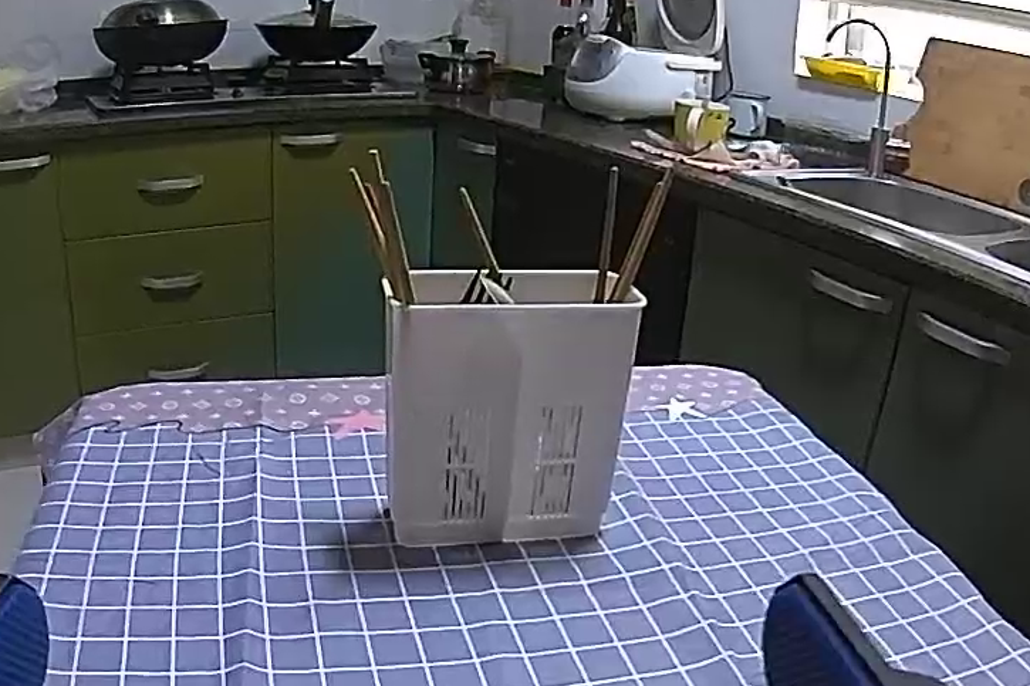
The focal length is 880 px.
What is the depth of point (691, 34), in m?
1.834
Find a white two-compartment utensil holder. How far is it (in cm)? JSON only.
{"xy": [500, 396], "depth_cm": 48.7}
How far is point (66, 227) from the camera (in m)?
1.755
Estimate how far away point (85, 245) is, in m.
1.785
